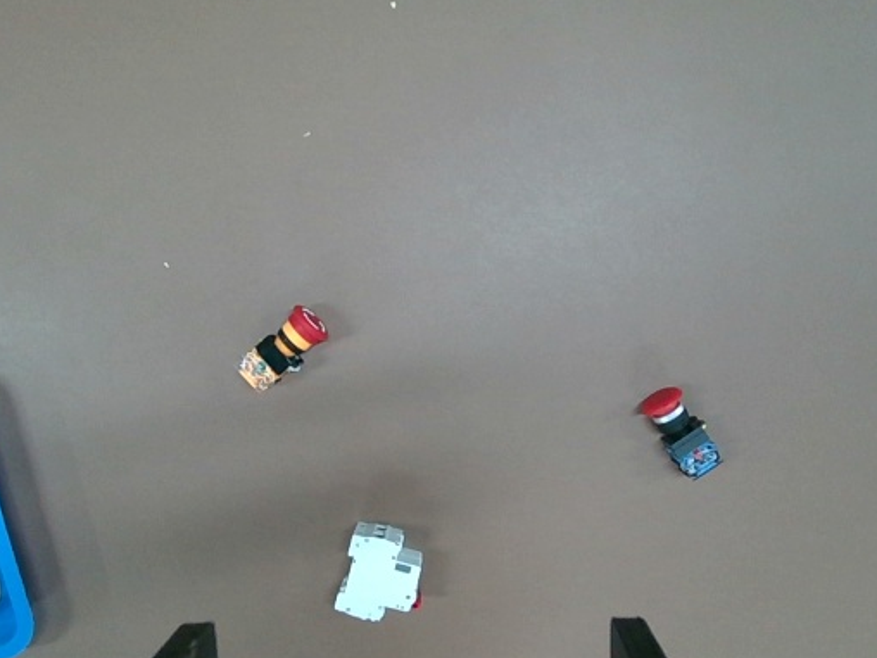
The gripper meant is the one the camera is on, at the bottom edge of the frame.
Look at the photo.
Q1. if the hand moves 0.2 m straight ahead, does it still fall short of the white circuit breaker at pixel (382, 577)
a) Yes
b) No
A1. a

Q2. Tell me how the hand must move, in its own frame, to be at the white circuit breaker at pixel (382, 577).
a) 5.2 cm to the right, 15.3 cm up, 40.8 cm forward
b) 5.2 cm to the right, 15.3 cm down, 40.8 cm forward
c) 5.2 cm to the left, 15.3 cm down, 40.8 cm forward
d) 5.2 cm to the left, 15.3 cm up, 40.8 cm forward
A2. c

